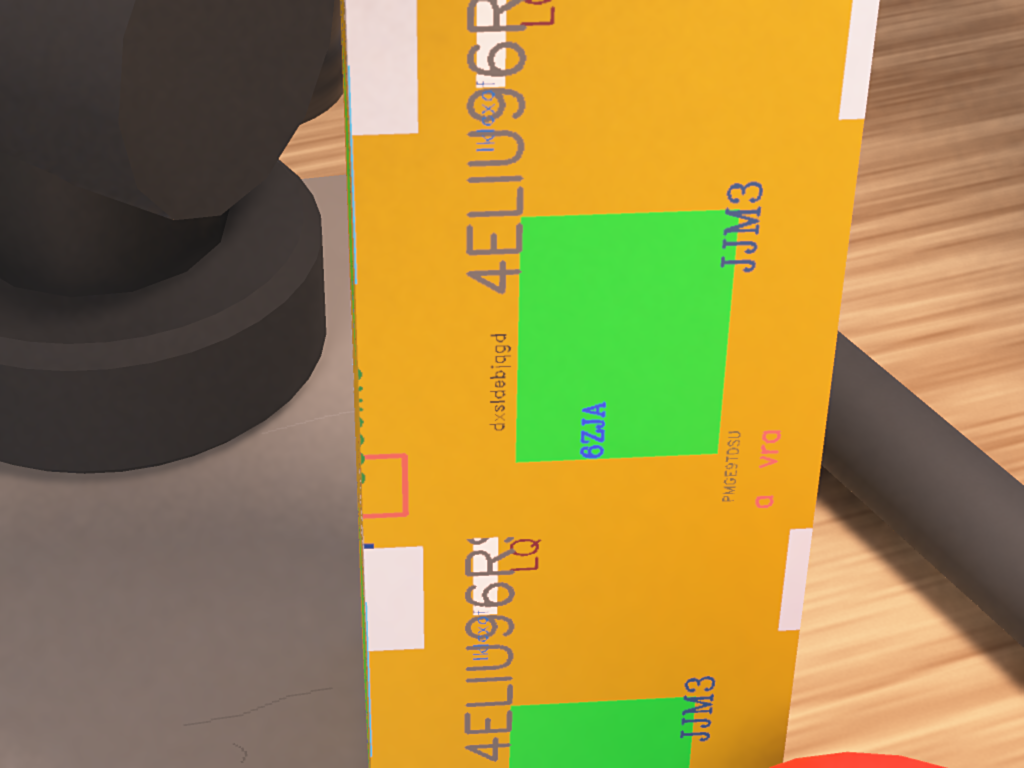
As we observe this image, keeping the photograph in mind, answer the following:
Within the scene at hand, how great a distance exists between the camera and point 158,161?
451 millimetres

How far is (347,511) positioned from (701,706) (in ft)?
0.429

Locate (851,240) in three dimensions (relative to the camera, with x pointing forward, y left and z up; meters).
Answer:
(0.576, -0.085, 0.036)

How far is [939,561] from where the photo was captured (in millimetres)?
465

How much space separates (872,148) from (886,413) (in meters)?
0.148

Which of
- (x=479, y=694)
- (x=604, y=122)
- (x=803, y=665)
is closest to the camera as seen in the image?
(x=604, y=122)

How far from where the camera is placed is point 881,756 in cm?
34.7

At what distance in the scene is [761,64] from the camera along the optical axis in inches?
12.00

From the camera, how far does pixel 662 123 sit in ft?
1.014

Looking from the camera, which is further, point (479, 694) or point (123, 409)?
point (123, 409)

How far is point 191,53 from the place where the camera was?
44.9 centimetres

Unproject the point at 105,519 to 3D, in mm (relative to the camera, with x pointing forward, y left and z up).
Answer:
(485, 86, -29)

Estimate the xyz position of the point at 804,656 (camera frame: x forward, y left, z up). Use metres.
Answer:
(0.459, -0.058, -0.054)

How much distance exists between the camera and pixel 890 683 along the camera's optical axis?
0.453 meters

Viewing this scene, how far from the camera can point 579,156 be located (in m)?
0.311

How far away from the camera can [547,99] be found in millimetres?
305

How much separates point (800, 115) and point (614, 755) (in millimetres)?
125

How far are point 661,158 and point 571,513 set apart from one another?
64mm

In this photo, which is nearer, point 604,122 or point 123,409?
point 604,122

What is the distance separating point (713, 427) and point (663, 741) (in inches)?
2.64

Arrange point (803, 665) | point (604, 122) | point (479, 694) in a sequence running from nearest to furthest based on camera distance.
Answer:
point (604, 122), point (479, 694), point (803, 665)

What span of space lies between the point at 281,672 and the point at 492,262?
155mm

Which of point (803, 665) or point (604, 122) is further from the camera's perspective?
point (803, 665)
